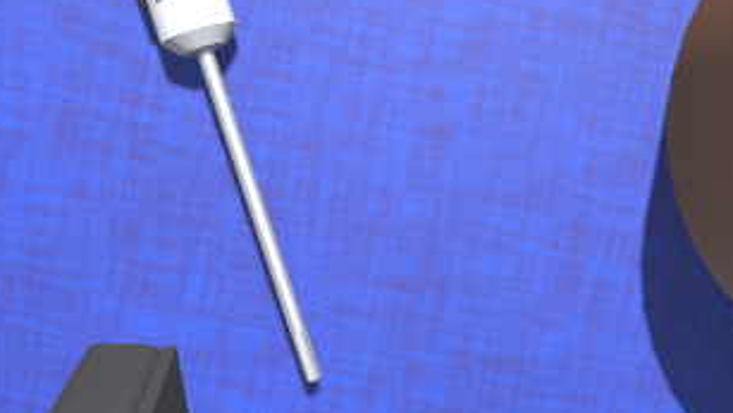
**Question:** How far off is pixel (533, 356) from whoever took this picture?
**Answer:** Seen from the camera, pixel (533, 356) lies at a depth of 0.187 meters.

**Question:** Distance, pixel (368, 20) to pixel (533, 356)?
**Answer:** Pixel (368, 20) and pixel (533, 356) are 0.076 meters apart.

**Question:** Find the distance between pixel (242, 366) and the camera.
**Answer:** Judging by eye, pixel (242, 366) is 0.190 meters from the camera.

**Question:** Find the depth of pixel (302, 395).
**Answer:** From the lens, pixel (302, 395) is about 0.190 meters away.

**Question:** Pixel (366, 17) is how far from the camera?
**Answer:** Judging by eye, pixel (366, 17) is 0.183 meters from the camera.

